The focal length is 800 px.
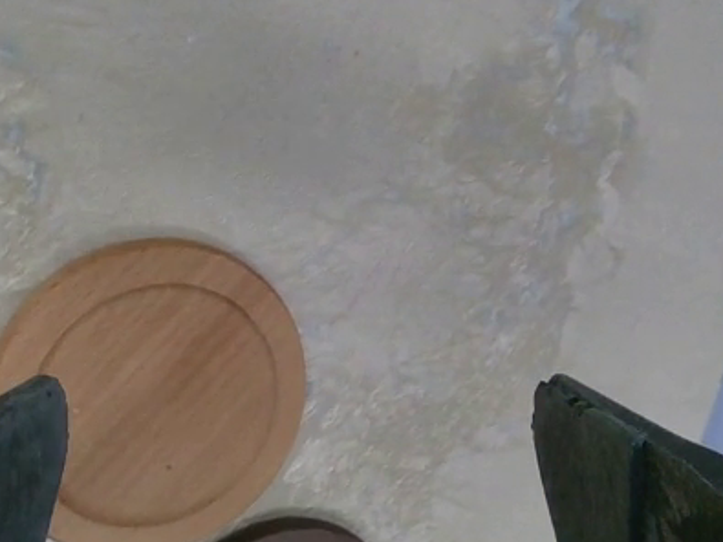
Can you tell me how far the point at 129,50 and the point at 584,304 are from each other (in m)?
0.187

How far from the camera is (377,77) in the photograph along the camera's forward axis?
23.2 centimetres

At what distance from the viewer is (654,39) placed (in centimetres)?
28.8

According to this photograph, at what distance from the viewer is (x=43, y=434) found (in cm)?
13.2

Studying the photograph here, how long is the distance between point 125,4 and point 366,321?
0.114 m

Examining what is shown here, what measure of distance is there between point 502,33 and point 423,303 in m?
0.087

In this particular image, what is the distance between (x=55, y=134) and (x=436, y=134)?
0.113 m

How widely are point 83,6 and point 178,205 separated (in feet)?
0.175

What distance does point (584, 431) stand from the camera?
12.4 cm

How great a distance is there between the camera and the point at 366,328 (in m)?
0.249

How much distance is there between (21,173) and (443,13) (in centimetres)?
12.9

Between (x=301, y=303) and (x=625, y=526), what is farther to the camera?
(x=301, y=303)

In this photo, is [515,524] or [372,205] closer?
[372,205]

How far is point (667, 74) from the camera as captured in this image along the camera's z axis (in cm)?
29.5

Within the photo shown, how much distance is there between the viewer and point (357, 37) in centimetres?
22.6

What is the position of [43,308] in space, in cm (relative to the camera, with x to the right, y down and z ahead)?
(-7.9, 0.9, 19.1)

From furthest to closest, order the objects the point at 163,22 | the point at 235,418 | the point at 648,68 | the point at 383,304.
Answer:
the point at 648,68 → the point at 383,304 → the point at 235,418 → the point at 163,22

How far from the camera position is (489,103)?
0.839 feet

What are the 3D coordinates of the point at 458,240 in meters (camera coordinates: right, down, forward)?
(0.031, -0.009, 0.261)

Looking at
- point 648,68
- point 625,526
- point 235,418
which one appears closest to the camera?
point 625,526

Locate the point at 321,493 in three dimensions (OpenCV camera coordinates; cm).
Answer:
(-1.3, 7.2, 25.3)

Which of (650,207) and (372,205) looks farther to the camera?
(650,207)

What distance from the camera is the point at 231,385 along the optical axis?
0.223 m
